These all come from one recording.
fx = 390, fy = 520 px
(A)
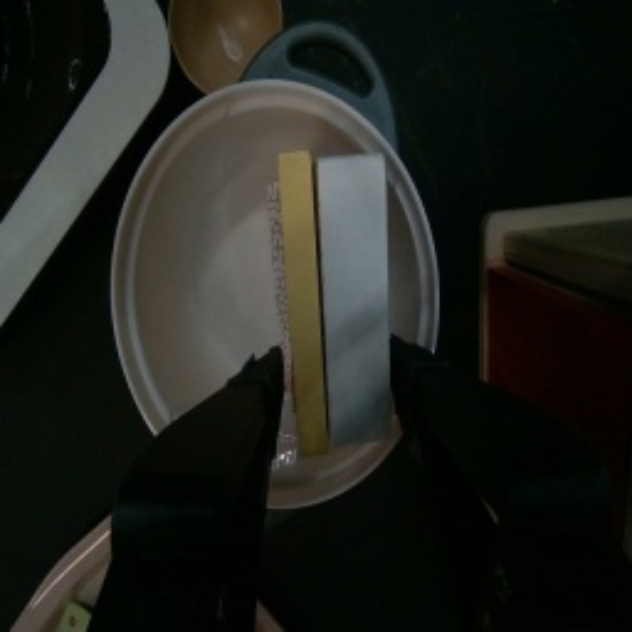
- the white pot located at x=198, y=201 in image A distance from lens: 17 cm.
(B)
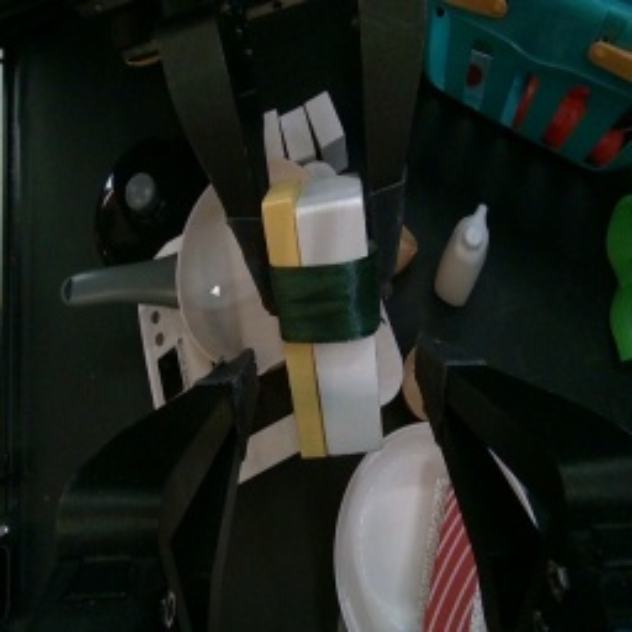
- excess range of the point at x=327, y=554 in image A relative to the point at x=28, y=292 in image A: 5 cm.
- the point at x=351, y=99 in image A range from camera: 14 cm.
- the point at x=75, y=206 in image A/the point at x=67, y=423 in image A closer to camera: The point at x=75, y=206 in image A.
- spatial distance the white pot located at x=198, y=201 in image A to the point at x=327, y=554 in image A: 16 cm.
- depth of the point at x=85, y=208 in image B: 37 cm.
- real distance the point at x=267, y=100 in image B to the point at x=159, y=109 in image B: 11 cm.
